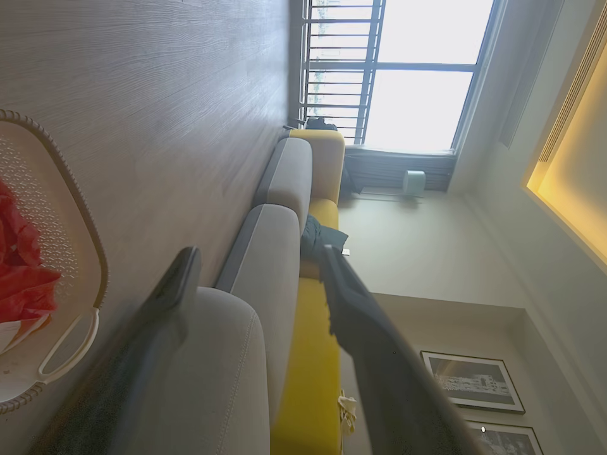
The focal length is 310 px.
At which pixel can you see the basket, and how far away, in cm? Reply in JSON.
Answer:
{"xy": [79, 209], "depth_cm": 38.1}

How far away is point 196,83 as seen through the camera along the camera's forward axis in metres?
1.034

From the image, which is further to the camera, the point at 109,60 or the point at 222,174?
the point at 222,174

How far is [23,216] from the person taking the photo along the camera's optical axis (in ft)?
1.248

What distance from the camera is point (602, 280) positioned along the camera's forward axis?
2225mm

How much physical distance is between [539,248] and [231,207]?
2688 mm

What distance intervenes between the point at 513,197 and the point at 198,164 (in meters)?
3.203

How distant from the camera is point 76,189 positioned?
1.188ft

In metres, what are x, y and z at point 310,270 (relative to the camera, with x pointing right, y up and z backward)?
(0.043, -0.301, -2.196)

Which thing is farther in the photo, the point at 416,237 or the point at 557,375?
the point at 416,237

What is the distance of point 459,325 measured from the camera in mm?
2707

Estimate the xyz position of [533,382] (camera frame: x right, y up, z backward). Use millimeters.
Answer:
(1622, -1101, -2348)

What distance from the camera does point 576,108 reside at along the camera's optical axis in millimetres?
2733

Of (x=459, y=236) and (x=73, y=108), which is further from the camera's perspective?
(x=459, y=236)

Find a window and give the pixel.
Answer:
(410,69)

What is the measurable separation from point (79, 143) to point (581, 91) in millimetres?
3558

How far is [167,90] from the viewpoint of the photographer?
844 mm

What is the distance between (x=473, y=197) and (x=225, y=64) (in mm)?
3495

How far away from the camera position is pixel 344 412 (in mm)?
1618
